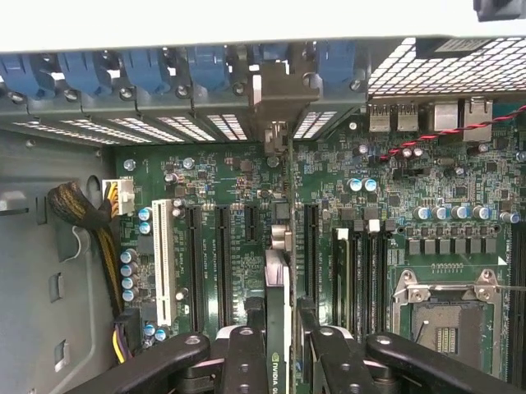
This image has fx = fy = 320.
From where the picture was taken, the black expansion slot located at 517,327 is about 0.223 m away.
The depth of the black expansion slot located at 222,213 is 0.219 m.
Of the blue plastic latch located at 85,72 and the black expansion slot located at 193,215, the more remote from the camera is the black expansion slot.
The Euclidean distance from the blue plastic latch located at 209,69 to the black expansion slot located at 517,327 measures 0.263 m.
